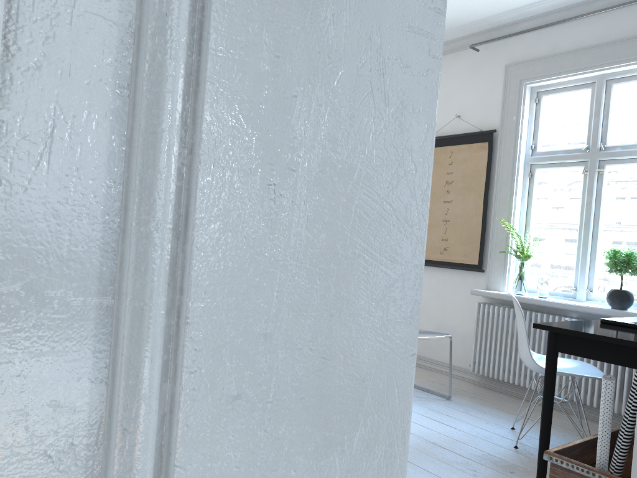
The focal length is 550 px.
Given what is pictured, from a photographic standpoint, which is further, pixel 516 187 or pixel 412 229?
pixel 516 187

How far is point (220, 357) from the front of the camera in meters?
0.20

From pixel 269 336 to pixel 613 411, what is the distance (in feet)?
13.2

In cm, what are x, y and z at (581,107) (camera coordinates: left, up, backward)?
(-191, 103, -400)

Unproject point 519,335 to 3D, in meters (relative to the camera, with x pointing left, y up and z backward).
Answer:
(-1.12, -0.48, -3.09)

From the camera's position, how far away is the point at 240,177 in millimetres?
198

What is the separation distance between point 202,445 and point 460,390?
13.8 ft

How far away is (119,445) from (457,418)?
3516mm

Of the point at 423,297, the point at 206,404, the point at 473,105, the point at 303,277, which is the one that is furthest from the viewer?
the point at 423,297

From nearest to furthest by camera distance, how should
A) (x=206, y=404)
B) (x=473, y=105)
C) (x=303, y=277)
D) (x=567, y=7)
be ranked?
(x=206, y=404)
(x=303, y=277)
(x=567, y=7)
(x=473, y=105)

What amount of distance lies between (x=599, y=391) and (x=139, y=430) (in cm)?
396

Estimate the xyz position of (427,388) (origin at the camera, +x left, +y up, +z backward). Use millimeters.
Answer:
(-794, -1015, -4013)

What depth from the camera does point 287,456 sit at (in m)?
0.22

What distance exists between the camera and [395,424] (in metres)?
0.26

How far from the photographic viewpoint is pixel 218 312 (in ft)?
0.64

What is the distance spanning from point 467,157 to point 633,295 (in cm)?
168

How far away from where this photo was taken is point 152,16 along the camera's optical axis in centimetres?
18

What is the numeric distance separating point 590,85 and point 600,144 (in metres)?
0.45

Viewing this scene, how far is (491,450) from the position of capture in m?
2.91

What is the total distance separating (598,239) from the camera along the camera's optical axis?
151 inches

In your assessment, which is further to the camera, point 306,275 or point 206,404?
point 306,275

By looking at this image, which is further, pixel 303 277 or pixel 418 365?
pixel 418 365

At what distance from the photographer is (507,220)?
4.26 m
